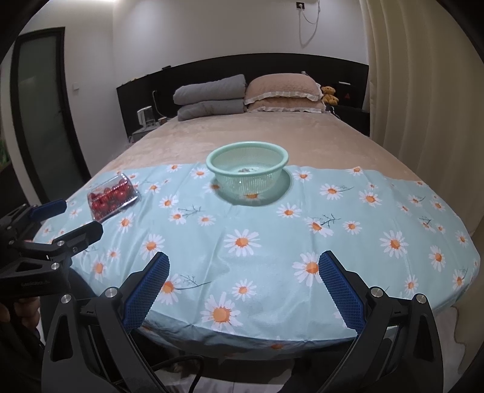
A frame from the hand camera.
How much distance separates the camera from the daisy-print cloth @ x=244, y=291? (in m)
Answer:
About 0.262 meters.
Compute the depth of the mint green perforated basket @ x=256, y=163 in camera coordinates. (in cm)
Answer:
That's 56.1 centimeters.
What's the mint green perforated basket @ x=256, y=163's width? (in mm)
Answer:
I'd estimate 168 millimeters.
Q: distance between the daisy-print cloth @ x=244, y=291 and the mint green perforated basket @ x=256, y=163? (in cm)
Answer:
Estimated: 39.4 centimeters.
